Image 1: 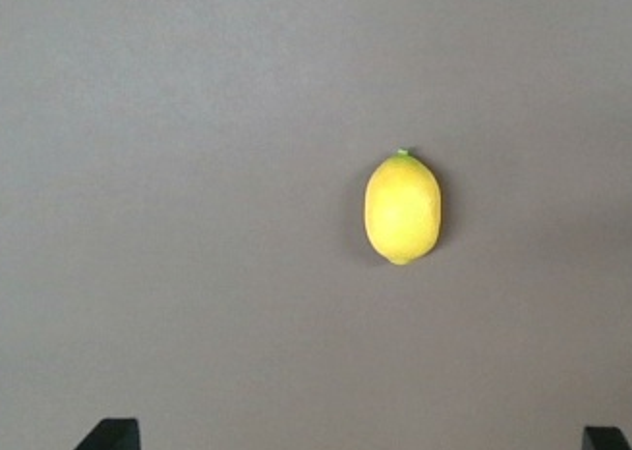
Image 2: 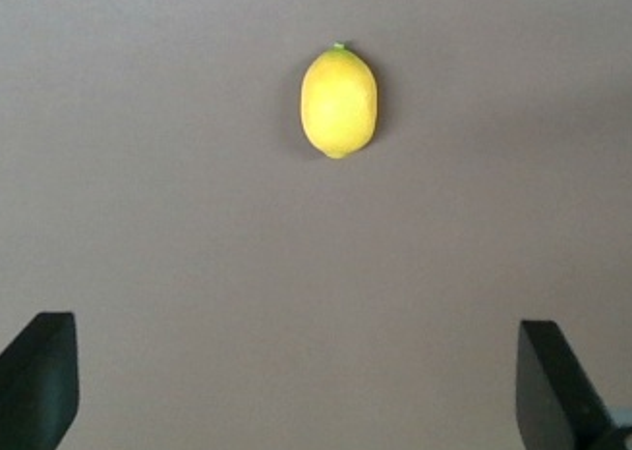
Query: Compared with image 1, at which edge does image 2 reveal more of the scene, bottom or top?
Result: Bottom
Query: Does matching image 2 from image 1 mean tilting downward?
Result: Yes
